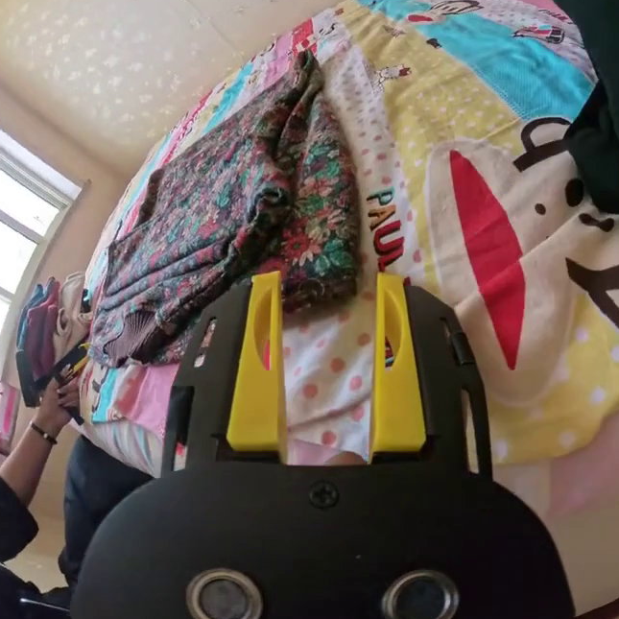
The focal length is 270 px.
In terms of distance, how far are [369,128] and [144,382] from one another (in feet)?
1.340

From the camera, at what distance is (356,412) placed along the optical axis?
150mm

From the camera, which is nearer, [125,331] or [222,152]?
[125,331]

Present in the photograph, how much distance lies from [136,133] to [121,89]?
0.372 m

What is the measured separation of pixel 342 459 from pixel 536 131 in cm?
28.9

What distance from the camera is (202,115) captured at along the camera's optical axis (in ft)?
3.174

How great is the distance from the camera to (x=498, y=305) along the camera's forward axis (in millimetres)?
116

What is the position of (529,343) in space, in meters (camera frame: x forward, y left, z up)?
(0.102, -0.103, -0.018)

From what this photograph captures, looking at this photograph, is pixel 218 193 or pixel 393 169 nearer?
pixel 393 169

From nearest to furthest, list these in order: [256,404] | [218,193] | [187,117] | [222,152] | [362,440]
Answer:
[256,404] < [362,440] < [218,193] < [222,152] < [187,117]

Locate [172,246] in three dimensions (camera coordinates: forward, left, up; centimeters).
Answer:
(40.5, 22.8, 10.0)

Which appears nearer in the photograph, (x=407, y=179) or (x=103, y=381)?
(x=407, y=179)

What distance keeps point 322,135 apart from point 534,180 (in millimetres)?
226

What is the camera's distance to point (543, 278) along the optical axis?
108mm

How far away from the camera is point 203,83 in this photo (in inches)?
48.05

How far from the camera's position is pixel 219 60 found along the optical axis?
43.31 inches

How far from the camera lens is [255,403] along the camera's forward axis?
7.1 cm

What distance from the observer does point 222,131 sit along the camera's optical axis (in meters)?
0.586

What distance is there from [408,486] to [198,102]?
199.6cm

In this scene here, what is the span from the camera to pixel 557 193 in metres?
0.117

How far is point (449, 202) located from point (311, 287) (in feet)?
0.381

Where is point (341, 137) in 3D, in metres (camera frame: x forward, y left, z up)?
(0.259, -0.034, 0.189)

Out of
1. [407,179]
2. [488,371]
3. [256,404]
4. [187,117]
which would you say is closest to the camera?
[256,404]
